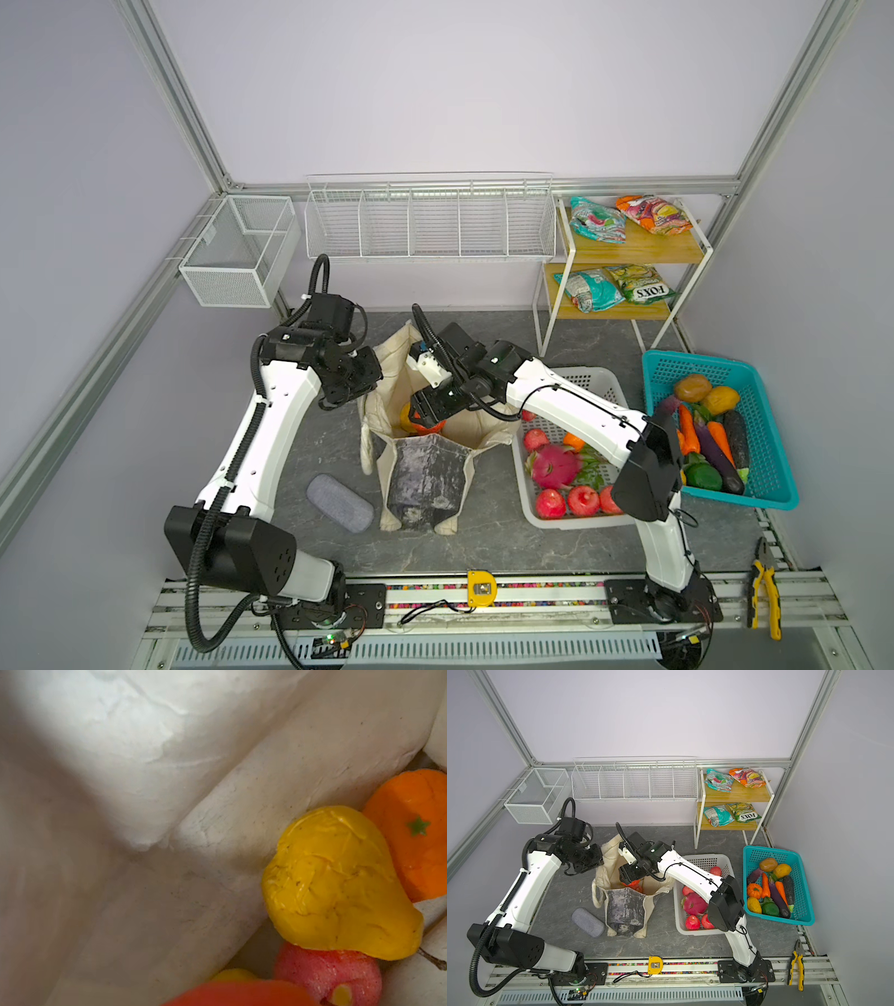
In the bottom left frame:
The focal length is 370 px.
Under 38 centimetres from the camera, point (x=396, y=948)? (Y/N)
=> Y.
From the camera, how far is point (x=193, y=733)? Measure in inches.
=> 3.8 inches.
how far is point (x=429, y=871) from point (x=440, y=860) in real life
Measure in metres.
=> 0.008 metres.
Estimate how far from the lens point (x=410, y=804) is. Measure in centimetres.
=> 19.9 centimetres.
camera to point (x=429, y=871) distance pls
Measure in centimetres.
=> 19.1 centimetres.
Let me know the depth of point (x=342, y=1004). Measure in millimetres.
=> 194 millimetres.
